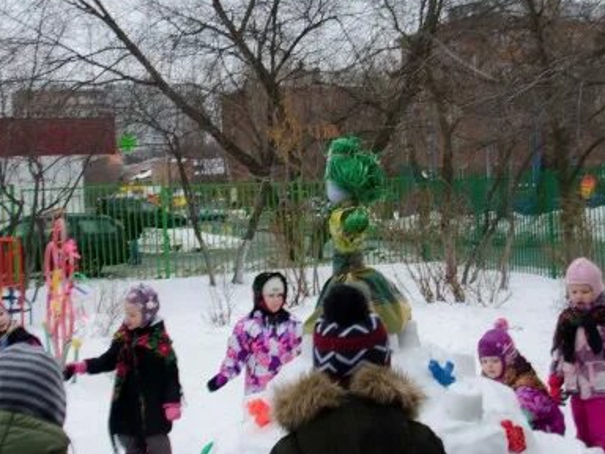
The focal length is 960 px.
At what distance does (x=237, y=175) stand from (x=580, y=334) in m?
17.4

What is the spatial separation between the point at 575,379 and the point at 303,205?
8419 mm

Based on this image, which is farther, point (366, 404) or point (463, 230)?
point (463, 230)

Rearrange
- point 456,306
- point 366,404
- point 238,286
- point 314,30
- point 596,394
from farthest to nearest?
point 314,30 > point 238,286 > point 456,306 > point 596,394 > point 366,404

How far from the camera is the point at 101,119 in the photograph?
17.8 meters

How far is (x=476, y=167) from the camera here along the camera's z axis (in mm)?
21029

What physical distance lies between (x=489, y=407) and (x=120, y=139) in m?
14.9

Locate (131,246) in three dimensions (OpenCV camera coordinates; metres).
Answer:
(-2.95, 0.34, 16.70)

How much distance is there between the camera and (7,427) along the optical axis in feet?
7.96

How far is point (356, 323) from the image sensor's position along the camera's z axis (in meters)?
2.75

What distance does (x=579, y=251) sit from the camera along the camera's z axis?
39.4ft

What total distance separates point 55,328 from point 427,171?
39.4ft

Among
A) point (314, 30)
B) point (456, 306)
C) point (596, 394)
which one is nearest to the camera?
point (596, 394)

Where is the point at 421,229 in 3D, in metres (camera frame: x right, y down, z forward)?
(1.66, 0.03, 13.30)

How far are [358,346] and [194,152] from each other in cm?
2031

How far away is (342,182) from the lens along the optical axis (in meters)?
4.82

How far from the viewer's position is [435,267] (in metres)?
13.1

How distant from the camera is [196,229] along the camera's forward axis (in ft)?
51.0

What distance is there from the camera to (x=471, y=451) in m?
4.13

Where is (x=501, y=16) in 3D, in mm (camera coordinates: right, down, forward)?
(2585, -2727, 12342)

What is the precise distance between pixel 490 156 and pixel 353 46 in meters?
4.77

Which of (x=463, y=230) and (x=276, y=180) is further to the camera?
(x=276, y=180)

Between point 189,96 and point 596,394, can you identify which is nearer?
point 596,394
